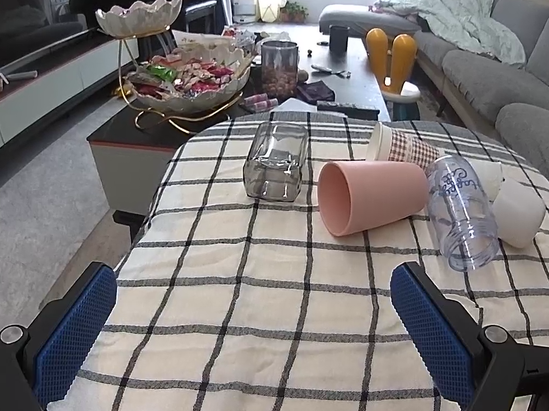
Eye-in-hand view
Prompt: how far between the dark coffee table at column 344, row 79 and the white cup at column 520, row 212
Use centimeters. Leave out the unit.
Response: 80.5

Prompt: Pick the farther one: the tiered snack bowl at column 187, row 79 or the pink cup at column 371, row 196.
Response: tiered snack bowl

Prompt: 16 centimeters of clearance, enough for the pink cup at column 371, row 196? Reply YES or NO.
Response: YES.

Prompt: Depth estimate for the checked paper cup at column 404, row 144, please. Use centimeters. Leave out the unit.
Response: 36.5

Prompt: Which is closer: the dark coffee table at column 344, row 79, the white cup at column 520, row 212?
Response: white cup

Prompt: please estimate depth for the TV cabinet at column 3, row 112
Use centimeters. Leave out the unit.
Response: 116.8

